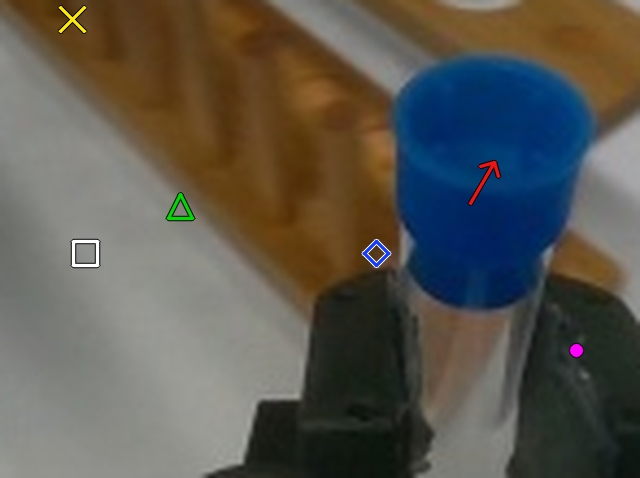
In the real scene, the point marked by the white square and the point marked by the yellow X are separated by 8.8 centimeters, point to point.
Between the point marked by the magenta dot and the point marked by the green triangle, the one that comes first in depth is the point marked by the magenta dot.
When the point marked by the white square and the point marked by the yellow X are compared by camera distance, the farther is the point marked by the yellow X.
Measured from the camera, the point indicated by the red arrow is 6.4 centimeters away.
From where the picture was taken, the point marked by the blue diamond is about 23.9 centimeters away.
